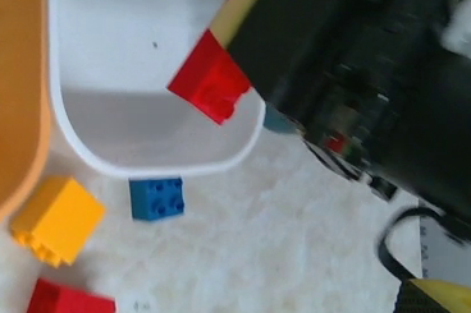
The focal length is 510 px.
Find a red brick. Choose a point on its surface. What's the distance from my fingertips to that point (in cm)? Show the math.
Where the fingertips would meet: at (184, 301), depth ≈ 9.4 cm
Red brick: at (213, 78), depth ≈ 25.1 cm
Forward = object depth − fingertip depth = 25.1 − 9.4 = 15.7 cm
Right of the fingertips ≈ 1.6 cm
Down from the fingertips ≈ -5.4 cm
Total distance = √(forward² + right² + down²) = √(15.7² + 1.6² + (-5.4)²) = 16.7 cm
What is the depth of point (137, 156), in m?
0.348
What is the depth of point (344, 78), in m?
0.182
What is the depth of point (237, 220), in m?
0.418
